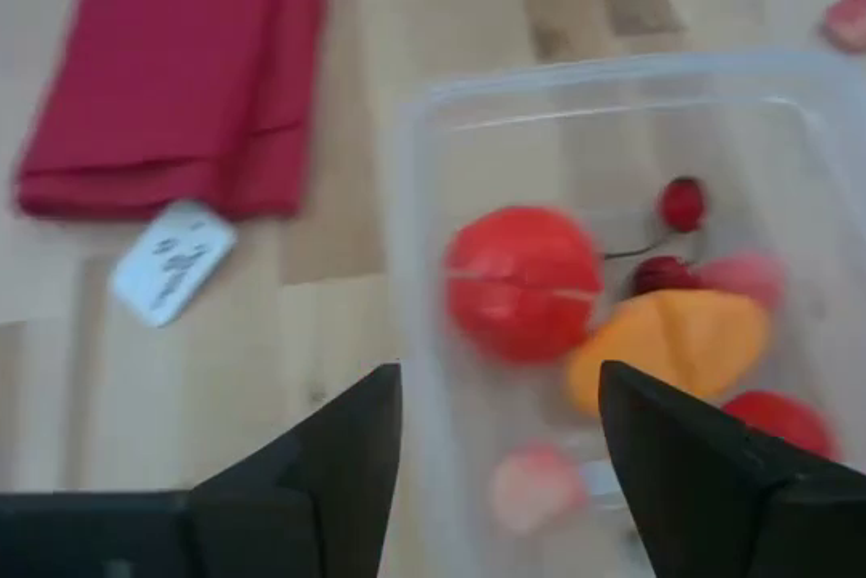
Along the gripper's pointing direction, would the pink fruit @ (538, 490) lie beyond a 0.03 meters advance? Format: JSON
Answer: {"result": true}
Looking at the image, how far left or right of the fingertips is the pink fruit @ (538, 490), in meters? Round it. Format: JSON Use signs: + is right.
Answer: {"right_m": 0.02}
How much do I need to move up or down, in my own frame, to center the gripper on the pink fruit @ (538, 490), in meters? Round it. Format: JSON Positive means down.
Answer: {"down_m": 0.08}
